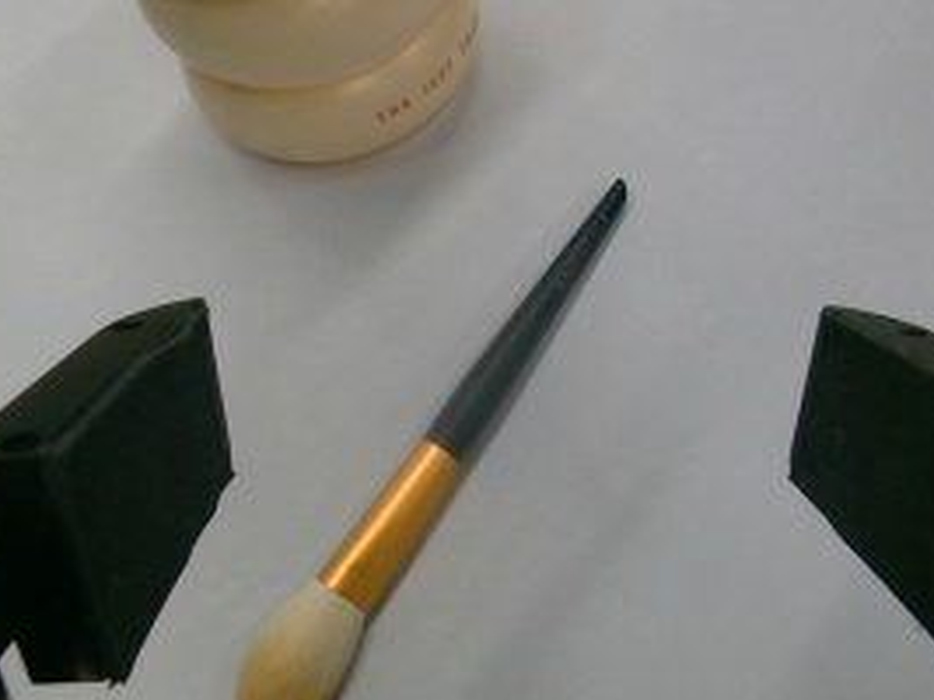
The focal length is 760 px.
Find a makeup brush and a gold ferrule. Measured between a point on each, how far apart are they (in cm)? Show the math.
Makeup brush: at (302, 656), depth ≈ 18.5 cm
Gold ferrule: at (358, 572), depth ≈ 19.3 cm
Gap across the image ≈ 2.3 cm
Depth gap = 19.3 - 18.5 = 0.8 cm
Distance = sqrt(gap across the image^2 + depth gap^2) = sqrt(2.3^2 + 0.8^2) = 2.4 cm
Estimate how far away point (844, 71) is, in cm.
24.6
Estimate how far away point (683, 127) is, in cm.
24.7
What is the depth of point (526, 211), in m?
0.243
